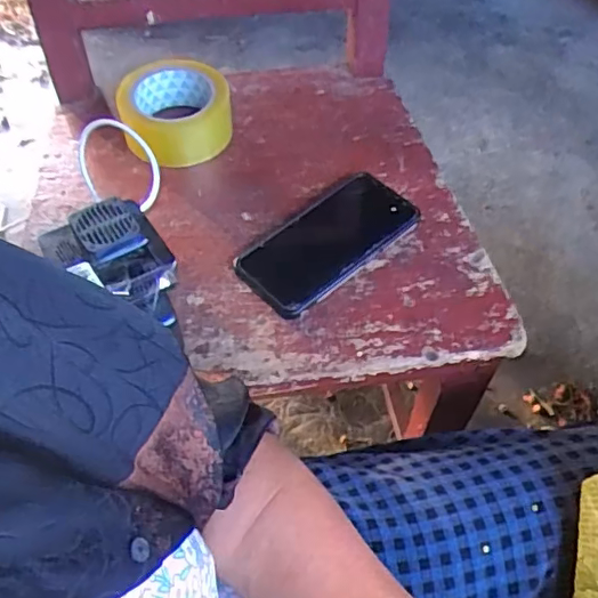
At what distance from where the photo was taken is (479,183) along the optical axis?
1290mm

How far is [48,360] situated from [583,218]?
1.179 metres

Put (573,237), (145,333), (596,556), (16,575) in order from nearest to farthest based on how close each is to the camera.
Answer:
(16,575) < (145,333) < (596,556) < (573,237)

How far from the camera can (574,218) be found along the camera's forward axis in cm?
123.2

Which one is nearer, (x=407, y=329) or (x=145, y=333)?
(x=145, y=333)

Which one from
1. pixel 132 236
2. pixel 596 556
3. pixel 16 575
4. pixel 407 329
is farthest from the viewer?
pixel 407 329

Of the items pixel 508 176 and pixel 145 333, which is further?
pixel 508 176

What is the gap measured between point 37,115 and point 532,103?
42.05 inches

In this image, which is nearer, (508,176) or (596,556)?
(596,556)

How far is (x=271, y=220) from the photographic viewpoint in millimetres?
591

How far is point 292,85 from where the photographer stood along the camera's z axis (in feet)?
2.316

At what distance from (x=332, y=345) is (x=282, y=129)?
0.857ft

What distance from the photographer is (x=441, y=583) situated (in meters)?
0.415

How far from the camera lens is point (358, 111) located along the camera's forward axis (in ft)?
2.234

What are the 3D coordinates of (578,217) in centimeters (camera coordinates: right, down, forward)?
(53.8, -15.7, 123.5)

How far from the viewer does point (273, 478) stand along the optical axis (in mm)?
355

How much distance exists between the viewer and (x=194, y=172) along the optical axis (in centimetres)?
62.9

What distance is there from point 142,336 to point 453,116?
47.50 inches

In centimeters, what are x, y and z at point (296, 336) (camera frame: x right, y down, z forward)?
(-0.2, 3.0, 51.8)

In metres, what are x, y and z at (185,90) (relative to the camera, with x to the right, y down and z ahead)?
(-0.118, -0.217, 0.666)

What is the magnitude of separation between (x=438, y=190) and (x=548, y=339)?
0.553 m

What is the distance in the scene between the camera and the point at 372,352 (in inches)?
20.15
